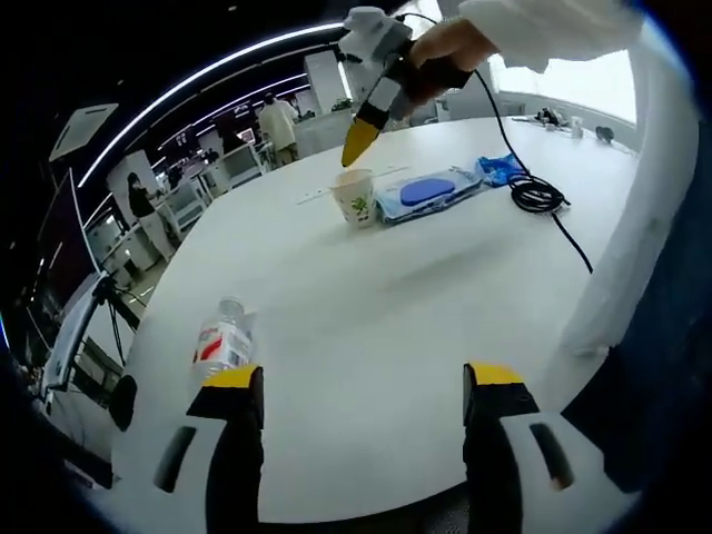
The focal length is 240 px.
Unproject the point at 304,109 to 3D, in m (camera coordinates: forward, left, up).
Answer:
(4.917, 1.512, 3.946)

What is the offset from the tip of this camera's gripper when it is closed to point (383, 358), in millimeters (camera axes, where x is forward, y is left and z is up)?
(75, -20, -35)

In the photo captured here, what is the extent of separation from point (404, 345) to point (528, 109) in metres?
2.73

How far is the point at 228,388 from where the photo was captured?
78 mm

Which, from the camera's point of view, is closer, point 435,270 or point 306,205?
point 435,270

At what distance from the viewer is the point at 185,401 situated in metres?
0.19

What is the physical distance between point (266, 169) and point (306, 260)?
2.50m

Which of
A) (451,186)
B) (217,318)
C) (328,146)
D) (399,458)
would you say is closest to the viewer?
(399,458)

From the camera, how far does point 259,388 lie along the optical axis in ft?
0.30

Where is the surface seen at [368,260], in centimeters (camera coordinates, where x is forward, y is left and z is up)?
(31.1, -0.7, 0.4)

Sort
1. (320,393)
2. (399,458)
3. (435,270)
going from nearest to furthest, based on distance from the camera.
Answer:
1. (399,458)
2. (320,393)
3. (435,270)

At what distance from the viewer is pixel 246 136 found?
276.3 cm

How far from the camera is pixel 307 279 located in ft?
1.03

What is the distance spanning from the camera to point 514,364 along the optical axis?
0.16 m

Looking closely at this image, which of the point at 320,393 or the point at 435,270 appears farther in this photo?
the point at 435,270

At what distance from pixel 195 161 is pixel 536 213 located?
3.87 m

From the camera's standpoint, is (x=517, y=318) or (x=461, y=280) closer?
(x=517, y=318)

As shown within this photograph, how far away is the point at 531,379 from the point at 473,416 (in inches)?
4.83

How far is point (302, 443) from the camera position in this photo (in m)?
0.15

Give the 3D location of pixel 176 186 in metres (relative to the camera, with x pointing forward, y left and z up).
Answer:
(2.132, 2.356, 0.979)

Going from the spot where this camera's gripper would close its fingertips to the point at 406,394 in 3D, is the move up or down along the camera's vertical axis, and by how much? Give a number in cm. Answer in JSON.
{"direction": "down", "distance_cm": 5.5}

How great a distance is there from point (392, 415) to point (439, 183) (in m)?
0.39

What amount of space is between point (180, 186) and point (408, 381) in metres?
3.18

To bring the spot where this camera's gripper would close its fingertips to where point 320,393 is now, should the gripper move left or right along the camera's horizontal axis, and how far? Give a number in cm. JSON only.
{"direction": "left", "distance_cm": 3.5}

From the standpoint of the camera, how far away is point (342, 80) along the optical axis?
180.85 inches

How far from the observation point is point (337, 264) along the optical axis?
0.32m

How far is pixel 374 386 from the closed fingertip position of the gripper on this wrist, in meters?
0.08
